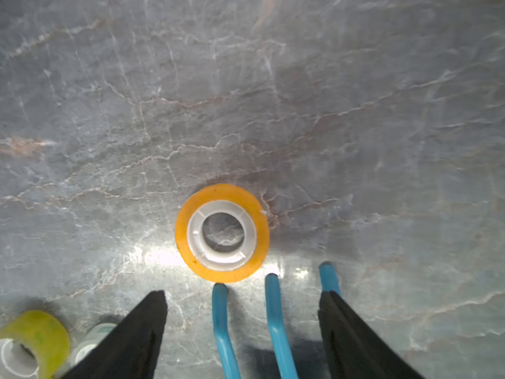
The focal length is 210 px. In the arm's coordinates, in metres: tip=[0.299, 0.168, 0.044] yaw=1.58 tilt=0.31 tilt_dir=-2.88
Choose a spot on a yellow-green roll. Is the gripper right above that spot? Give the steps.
Yellow-green roll: at (39, 357)
Going straight down, the gripper lands at: (245, 267)
Offset right in the image ~ -0.130 m
Offset up in the image ~ -0.058 m
Image right, in the arm's axes = (cos(yaw), sin(yaw)) = (cos(1.58), sin(1.58)) = (-0.009, 1.000)
Image up, in the arm's axes = (-sin(yaw), cos(yaw)) = (-1.000, -0.009)
Move = offset right * image right + offset up * image up = -0.130 * (-0.009, 1.000) + (-0.058) * (-1.000, -0.009) = (0.059, -0.129) m
Target = tip + move = (0.299, 0.168) + (0.059, -0.129) = (0.358, 0.039) m
Distance to move = sqrt(0.059**2 + (-0.129)**2) = 0.142 m
Lined up (within 0.02 m)? 0.142 >= 0.02, so no
